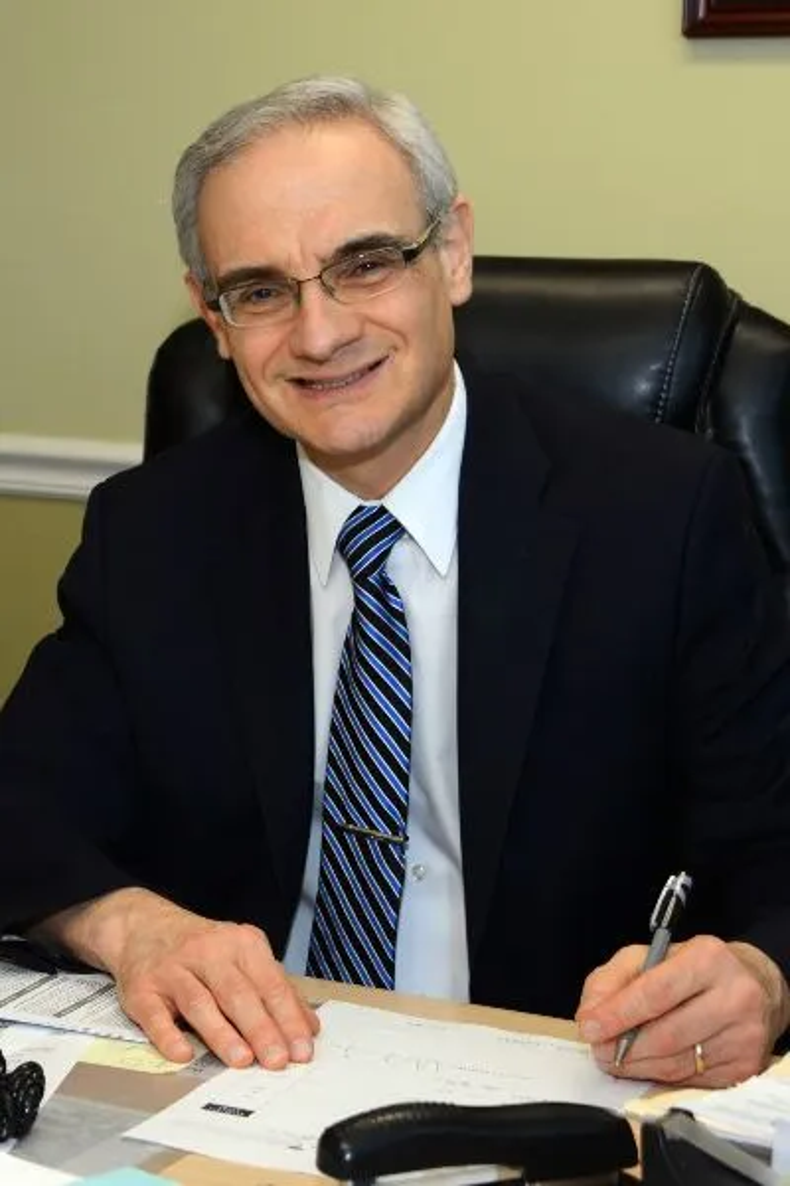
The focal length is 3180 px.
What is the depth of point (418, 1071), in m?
1.46
